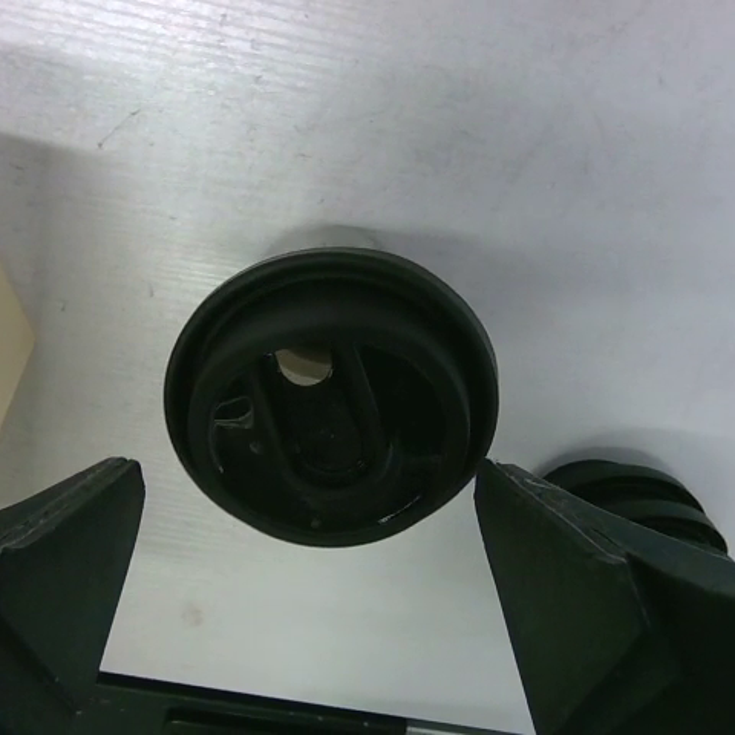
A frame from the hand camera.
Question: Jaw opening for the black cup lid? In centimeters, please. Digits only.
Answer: 8.5

